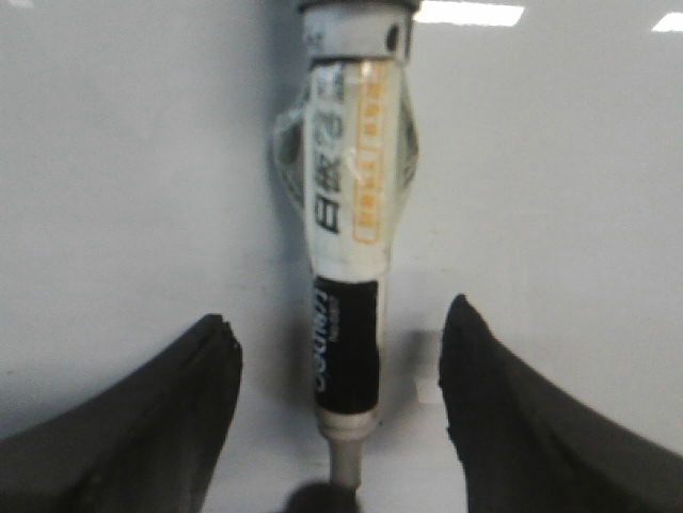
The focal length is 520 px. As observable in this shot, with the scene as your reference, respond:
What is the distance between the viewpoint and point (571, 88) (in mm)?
117

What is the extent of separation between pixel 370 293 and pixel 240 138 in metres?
0.044

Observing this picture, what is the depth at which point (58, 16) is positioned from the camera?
10.2cm

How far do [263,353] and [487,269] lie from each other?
0.060 metres

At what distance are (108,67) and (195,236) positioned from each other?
0.039m

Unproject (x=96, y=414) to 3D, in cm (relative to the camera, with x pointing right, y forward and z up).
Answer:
(-3.6, 7.7, -2.6)

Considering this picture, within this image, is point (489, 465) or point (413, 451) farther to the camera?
point (413, 451)

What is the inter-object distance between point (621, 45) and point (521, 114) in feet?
0.083

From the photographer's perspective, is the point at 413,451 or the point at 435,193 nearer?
the point at 435,193

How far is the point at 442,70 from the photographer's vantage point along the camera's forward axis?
0.371 feet

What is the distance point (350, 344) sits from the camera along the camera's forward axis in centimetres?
10.4

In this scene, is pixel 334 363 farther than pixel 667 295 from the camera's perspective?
No

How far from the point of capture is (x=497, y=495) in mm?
90

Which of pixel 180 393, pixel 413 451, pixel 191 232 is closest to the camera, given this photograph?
pixel 180 393

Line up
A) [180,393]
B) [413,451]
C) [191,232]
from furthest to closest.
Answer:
[413,451] → [191,232] → [180,393]

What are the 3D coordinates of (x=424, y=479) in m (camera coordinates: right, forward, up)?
(0.023, 0.151, -0.071)

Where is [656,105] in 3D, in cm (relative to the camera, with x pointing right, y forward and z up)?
(7.2, 12.0, 2.9)

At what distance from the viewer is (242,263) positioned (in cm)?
12.4

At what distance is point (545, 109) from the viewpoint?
0.388ft

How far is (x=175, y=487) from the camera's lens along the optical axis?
0.089 meters

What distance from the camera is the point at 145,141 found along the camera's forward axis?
112 mm

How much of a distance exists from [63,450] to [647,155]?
0.130 m

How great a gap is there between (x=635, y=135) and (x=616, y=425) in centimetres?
7.5
